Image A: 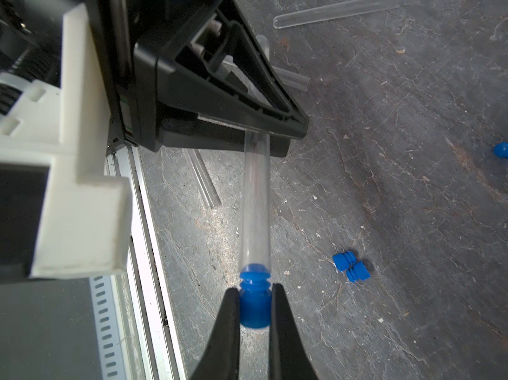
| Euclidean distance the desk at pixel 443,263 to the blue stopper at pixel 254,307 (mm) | 229 |
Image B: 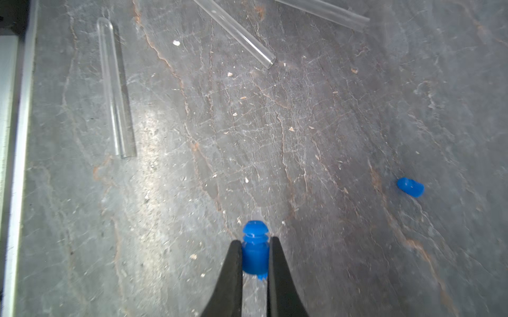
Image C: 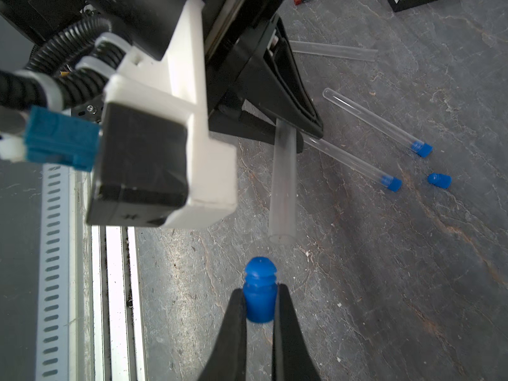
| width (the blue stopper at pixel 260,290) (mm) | 15 |
